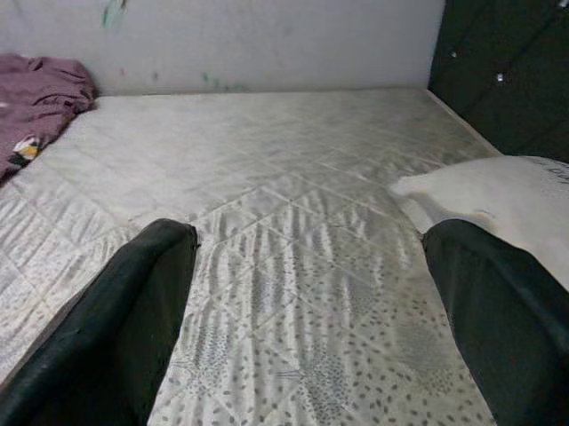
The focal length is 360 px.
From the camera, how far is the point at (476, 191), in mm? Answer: 575 mm
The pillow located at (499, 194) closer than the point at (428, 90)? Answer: Yes
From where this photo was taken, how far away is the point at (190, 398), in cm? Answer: 44.6 cm
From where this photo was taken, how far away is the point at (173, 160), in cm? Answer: 94.1 cm
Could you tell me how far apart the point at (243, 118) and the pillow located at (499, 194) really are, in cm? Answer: 81.0 cm
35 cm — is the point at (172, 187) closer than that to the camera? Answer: No
